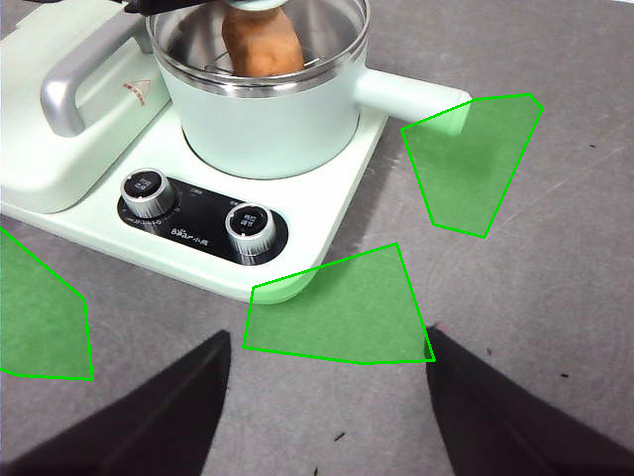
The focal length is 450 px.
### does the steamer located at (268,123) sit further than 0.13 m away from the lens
Yes.

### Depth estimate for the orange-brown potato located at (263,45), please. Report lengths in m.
0.317 m.

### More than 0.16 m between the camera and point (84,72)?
Yes.

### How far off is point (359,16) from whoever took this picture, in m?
0.327 m.

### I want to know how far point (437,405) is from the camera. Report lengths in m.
0.110 m.

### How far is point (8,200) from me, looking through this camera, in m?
0.332 m.

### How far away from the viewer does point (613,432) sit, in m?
0.301 m.

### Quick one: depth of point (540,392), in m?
0.317 m.

